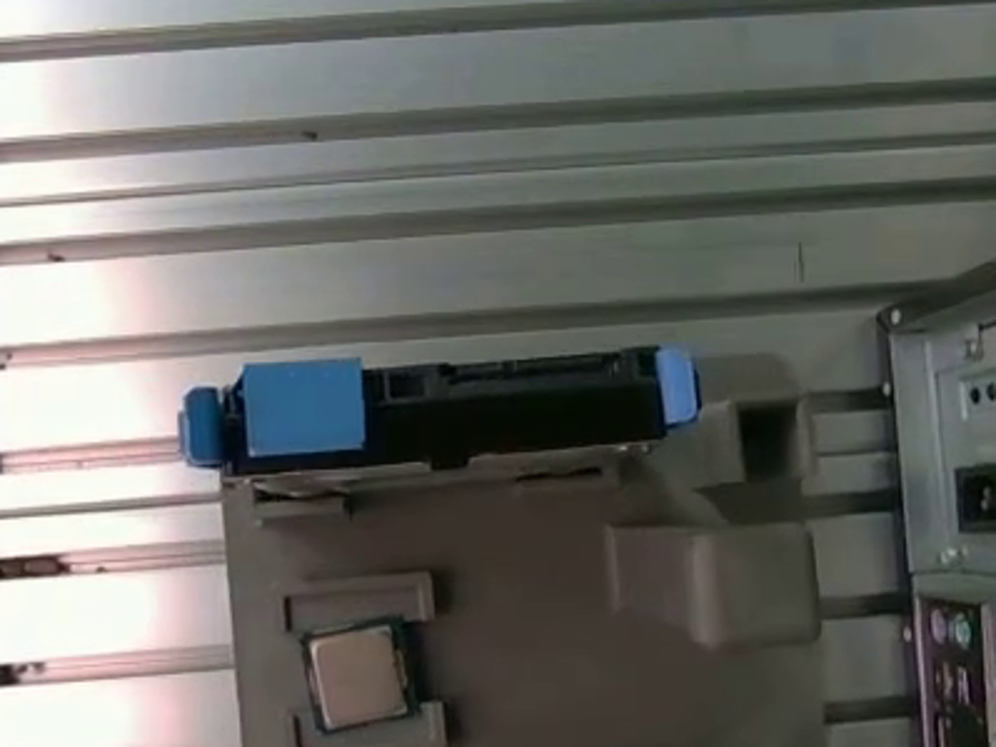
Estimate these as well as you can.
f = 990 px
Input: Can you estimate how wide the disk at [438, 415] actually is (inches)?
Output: approx. 0.9 in
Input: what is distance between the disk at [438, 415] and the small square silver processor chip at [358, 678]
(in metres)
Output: approx. 0.159 m
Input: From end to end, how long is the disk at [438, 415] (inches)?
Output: approx. 4.4 in
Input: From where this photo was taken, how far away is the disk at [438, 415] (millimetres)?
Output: approx. 223 mm
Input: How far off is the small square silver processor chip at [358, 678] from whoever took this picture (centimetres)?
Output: approx. 35.5 cm
